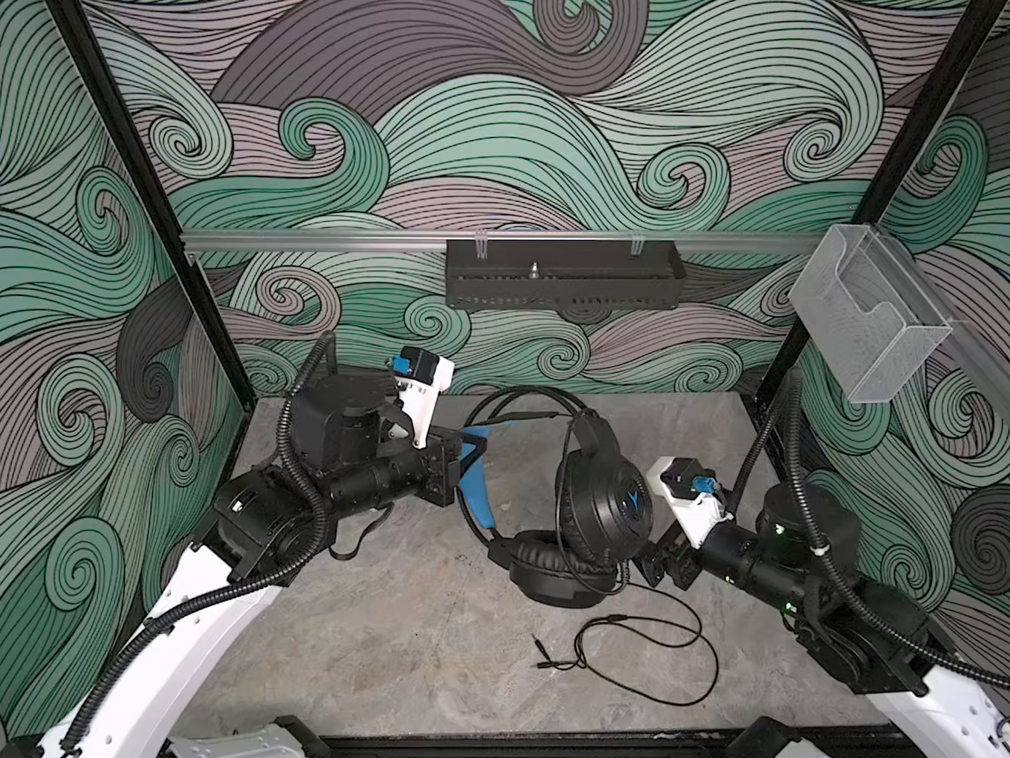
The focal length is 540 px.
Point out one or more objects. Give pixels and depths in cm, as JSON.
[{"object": "black headphone cable", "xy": [578, 664], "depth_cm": 85.4}]
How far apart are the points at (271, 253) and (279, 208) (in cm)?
9.6
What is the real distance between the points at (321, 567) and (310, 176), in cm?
67.0
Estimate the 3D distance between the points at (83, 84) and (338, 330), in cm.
53.7
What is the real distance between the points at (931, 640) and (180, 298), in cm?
118.7
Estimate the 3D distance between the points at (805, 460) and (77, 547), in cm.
131.4
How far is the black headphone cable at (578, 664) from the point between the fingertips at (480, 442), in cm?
45.4
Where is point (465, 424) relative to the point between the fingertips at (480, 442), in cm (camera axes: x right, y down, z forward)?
-1.6, -1.9, -2.6
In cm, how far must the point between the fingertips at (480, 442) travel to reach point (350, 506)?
18.4
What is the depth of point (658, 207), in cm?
96.0
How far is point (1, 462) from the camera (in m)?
0.640
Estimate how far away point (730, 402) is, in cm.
126.2
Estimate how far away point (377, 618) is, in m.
0.916
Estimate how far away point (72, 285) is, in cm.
75.5
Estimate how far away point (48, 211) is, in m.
0.711
